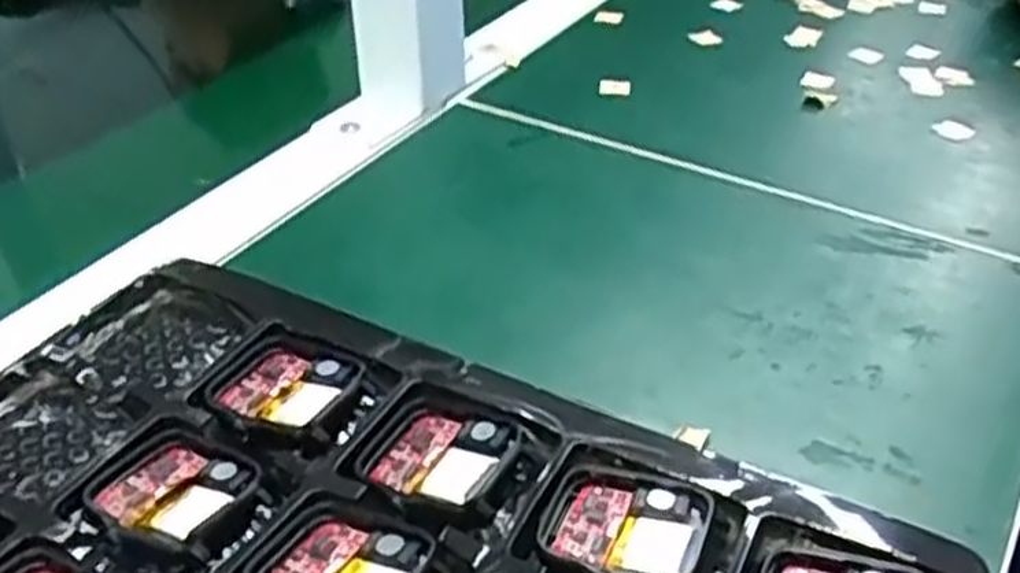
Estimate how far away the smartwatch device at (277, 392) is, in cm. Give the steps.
Edge pixels: (217, 391), (353, 390)
Actual size ≈ 4.2 cm
Size in the image = √((353 - 217)² + (391 - 390)²) = 136 px
Focal length ≈ 1020 px
Distance = focal length × actual size / size in the image = 1020 × 4.2 / 136 = 31.5 cm
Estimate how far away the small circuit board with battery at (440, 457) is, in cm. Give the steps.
Edge pixels: (368, 477), (512, 430)
Actual size ≈ 4.3 cm
Size in the image = √((512 - 368)² + (477 - 430)²) = 151 px
Distance = focal length × actual size / size in the image = 1020 × 4.3 / 151 = 29.0 cm
